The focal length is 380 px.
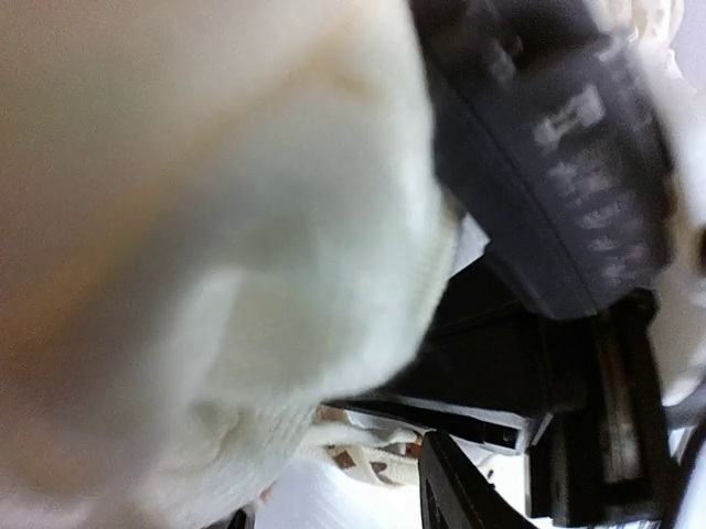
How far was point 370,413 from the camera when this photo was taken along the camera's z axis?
0.12 meters

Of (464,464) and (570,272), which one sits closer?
(570,272)

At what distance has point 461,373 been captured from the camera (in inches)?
3.33

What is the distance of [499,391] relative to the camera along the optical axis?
0.08m

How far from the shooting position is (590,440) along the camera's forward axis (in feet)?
0.21

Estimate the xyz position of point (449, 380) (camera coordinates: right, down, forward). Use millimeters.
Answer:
(26, 30, 85)

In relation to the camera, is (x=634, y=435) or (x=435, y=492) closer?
(x=634, y=435)

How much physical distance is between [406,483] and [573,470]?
0.09 meters

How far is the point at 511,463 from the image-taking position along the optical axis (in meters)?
0.15

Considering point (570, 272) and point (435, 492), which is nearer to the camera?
point (570, 272)

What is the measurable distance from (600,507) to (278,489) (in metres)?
0.11

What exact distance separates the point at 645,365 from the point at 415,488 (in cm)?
11.0

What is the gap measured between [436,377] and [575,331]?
1.42 inches

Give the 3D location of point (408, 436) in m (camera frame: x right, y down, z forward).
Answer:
(0.026, 0.071, 0.136)

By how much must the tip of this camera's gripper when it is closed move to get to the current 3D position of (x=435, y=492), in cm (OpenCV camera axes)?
(2.4, 0.8, -1.1)

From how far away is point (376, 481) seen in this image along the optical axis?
0.13m

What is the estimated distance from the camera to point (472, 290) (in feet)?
0.31

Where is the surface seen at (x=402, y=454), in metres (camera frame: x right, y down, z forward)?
(0.024, 0.079, 0.136)

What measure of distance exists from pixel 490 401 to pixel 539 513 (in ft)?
0.18

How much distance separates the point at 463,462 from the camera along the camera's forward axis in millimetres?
73

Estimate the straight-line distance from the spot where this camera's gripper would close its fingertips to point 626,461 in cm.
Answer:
7.2

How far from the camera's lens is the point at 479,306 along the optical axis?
0.297 ft
